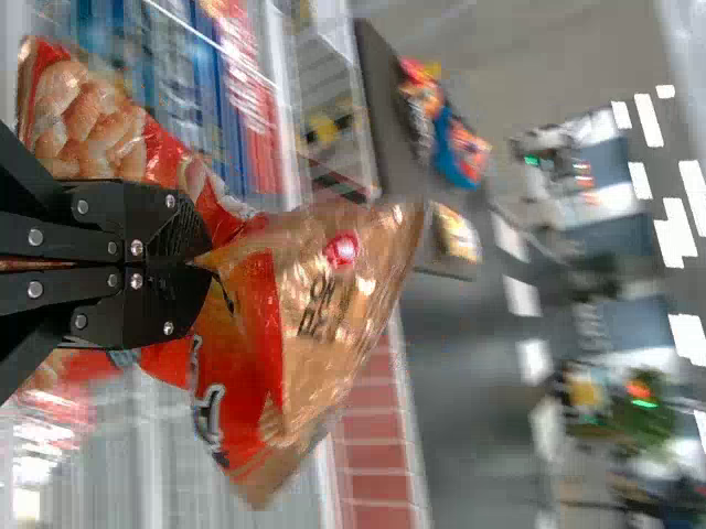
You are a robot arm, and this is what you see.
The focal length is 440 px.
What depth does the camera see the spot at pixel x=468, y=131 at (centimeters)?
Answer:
It's about 161.1 cm away.
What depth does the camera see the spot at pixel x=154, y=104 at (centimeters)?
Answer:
It's about 41.8 cm away.
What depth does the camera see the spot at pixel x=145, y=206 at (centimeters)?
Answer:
It's about 13.6 cm away.
